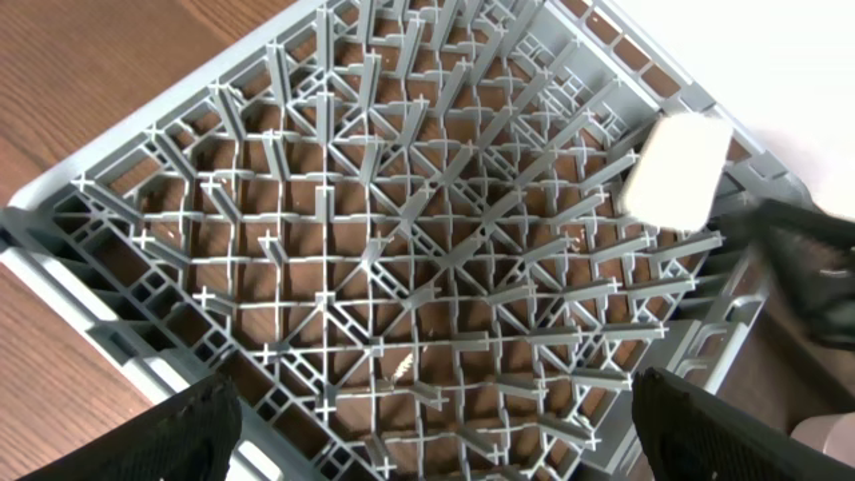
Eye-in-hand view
The rack near (80, 254): left or right of the hand? Answer: Left.
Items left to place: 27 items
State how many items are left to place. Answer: There are 27 items left to place.
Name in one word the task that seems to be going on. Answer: Loading
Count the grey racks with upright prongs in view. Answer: Just one
The spot near (679, 166) — depth? Answer: 37.1 centimeters.
Exercise: find the lateral displacement from the fingertips to the spot near (679, 166). Answer: 21.4 centimeters to the right.
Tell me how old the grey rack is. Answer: I can't tell the rack's age from the photo.
